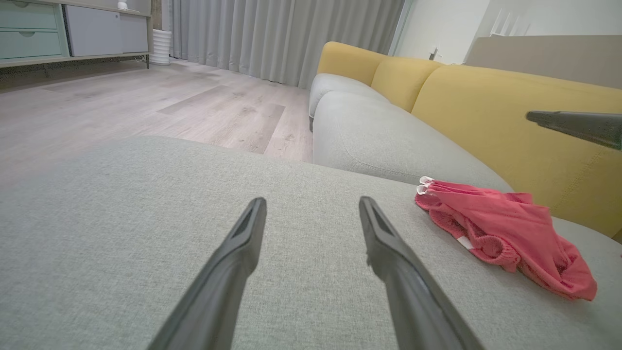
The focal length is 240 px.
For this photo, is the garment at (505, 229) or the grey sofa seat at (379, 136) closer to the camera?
the garment
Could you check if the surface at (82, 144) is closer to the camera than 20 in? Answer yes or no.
no
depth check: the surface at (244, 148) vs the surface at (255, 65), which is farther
the surface at (255, 65)
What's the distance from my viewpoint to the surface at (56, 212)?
8 in
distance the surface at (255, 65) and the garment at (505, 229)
141 in
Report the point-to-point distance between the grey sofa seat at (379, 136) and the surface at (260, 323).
26 in
